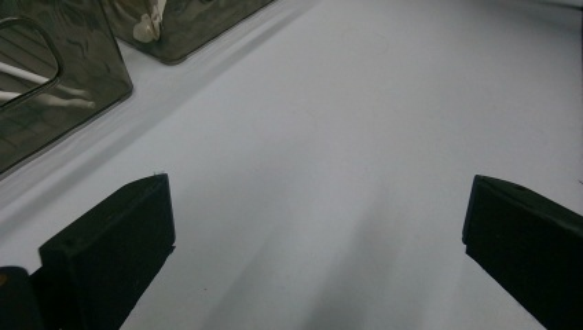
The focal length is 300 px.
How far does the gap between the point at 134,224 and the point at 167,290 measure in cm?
7.0

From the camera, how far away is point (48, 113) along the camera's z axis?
15.2 centimetres

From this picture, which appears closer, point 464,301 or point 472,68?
point 464,301

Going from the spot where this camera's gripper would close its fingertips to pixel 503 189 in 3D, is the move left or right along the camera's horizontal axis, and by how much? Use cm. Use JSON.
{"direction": "right", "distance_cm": 4.4}

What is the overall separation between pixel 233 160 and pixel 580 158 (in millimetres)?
218

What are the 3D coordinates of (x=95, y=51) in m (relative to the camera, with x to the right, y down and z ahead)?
(-0.104, -0.060, 0.158)

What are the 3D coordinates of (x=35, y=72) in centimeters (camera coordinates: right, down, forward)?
(-12.0, -4.3, 13.8)

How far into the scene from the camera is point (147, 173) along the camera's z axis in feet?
0.516

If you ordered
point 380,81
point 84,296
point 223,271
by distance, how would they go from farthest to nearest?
point 380,81
point 223,271
point 84,296

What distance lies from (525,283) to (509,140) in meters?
0.158

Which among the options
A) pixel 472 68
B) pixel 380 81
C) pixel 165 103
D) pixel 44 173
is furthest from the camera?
pixel 472 68

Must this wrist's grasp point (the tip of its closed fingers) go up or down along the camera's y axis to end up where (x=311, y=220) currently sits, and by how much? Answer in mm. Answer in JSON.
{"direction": "down", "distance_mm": 20}

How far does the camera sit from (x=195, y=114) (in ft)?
0.608

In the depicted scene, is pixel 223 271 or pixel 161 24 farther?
pixel 161 24

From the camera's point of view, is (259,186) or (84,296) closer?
(84,296)

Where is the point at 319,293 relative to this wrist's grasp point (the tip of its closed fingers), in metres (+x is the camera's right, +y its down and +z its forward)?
(0.003, 0.048, 0.016)

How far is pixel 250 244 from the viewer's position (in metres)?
0.140

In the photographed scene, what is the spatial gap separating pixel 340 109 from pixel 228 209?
0.100 metres

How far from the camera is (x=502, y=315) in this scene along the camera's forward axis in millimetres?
130

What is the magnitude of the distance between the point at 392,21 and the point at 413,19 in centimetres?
2.1

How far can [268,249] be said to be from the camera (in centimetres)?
13.9

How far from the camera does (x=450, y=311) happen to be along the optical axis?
129mm

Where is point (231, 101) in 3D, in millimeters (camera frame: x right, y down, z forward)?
(-39, -42, 195)

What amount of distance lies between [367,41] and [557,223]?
0.222m

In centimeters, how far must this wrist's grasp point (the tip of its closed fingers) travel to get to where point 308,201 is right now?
4.4

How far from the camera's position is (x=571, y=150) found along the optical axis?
192mm

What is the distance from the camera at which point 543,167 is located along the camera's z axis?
0.600 feet
